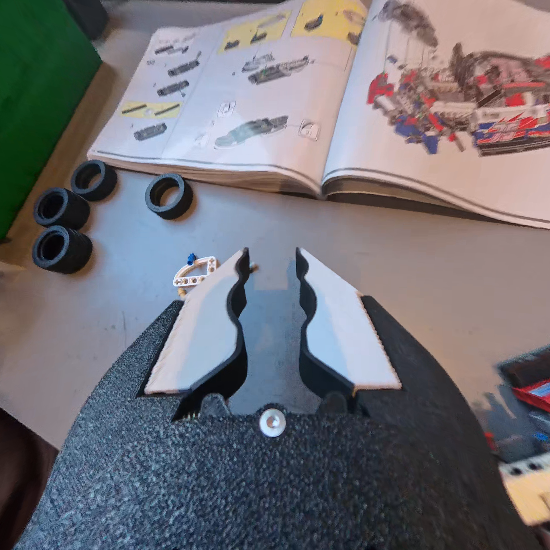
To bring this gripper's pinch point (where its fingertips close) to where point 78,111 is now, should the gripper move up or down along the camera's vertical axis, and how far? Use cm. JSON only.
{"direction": "up", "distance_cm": 19.0}

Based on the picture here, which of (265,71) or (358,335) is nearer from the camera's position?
(358,335)

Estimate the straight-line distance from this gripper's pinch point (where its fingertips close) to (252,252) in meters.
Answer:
0.049

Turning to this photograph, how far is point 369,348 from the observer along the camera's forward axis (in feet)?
0.244

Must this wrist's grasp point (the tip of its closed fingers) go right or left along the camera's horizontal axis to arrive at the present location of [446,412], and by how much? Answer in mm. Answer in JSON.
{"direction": "right", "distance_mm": 43}

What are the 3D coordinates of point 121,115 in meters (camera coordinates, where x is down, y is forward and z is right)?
(-0.178, 0.257, -0.171)

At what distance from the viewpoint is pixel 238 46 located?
23.2cm

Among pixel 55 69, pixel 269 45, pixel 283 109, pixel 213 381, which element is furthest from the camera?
pixel 55 69

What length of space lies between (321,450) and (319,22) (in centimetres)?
30.4

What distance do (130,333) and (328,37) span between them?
0.308m

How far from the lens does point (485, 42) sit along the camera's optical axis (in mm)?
179

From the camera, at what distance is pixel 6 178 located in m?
0.244

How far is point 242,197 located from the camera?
0.698 ft

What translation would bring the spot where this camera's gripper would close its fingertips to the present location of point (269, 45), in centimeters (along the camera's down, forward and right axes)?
(-19.9, 6.2, -0.5)

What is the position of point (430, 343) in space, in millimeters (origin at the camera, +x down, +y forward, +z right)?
(46, 155, 105)

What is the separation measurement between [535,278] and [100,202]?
1.238ft

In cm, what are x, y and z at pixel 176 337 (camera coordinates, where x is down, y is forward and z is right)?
(2.1, 7.7, -3.3)

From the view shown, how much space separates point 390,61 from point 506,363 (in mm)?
222

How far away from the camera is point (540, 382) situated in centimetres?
13.1

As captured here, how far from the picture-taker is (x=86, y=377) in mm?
199

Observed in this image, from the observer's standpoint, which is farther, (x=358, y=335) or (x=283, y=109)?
(x=283, y=109)

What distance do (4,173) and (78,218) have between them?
9.9cm

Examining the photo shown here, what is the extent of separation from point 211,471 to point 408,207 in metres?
0.201

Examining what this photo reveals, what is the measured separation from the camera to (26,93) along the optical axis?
0.241 meters

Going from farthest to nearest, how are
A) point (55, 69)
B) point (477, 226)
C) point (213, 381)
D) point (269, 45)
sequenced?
point (55, 69) → point (269, 45) → point (477, 226) → point (213, 381)

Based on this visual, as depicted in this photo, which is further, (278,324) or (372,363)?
(278,324)

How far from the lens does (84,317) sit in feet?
0.703
